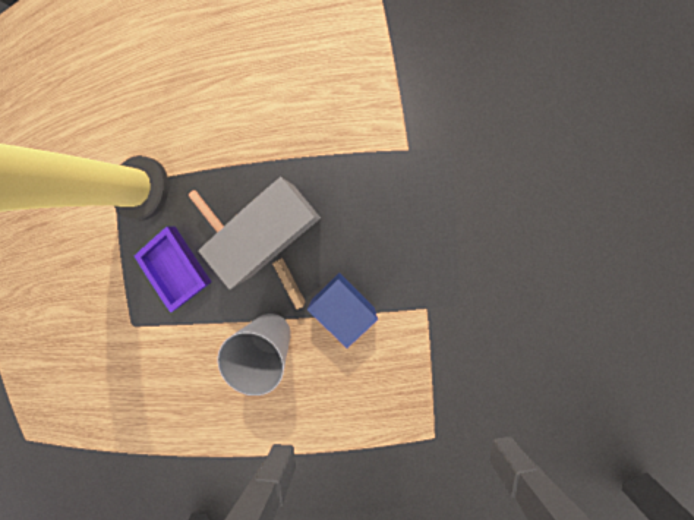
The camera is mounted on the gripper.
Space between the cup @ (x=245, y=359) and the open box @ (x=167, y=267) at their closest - 76 mm
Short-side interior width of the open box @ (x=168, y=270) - 51 mm
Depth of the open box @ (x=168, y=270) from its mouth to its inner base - 18 mm
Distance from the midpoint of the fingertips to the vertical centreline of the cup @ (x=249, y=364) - 136 mm
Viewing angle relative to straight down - 6 deg
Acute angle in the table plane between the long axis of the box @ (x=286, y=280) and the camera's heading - 28 deg
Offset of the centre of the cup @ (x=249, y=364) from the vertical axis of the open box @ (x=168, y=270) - 159 mm
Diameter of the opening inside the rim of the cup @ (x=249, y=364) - 70 mm
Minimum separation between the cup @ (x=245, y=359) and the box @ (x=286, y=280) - 27 mm
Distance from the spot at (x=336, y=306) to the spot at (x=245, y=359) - 131 mm
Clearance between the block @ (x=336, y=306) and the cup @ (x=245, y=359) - 41 mm
